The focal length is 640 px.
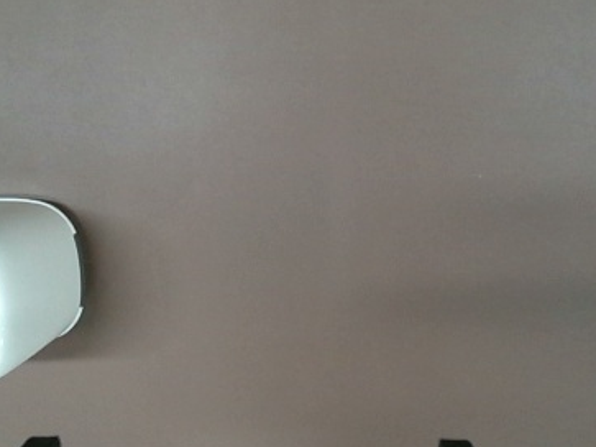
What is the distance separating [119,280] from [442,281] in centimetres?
30.8

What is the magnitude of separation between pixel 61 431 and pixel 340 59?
45.4 centimetres

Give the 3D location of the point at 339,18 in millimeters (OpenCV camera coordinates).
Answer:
(36, -182, 572)

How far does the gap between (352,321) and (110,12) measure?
0.362 metres

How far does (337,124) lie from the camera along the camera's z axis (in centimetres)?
58.4

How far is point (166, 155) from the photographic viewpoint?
0.592 m

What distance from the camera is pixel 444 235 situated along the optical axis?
595 mm

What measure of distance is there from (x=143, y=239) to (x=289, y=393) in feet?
0.675

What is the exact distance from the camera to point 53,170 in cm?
59.6

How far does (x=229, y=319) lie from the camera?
61.1 cm

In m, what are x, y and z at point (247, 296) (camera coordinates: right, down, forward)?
(-0.049, 0.070, 0.608)

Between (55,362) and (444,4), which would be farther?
(55,362)

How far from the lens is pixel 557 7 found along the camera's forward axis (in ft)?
1.857

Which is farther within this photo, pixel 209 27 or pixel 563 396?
pixel 563 396

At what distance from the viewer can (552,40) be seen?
1.870ft

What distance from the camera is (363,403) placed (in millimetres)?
619

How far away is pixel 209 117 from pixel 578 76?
0.335 metres

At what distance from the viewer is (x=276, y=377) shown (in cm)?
61.8

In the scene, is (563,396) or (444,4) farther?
(563,396)

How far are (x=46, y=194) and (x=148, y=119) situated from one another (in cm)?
12.2

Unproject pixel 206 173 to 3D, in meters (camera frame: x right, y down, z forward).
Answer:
(-0.086, -0.046, 0.593)
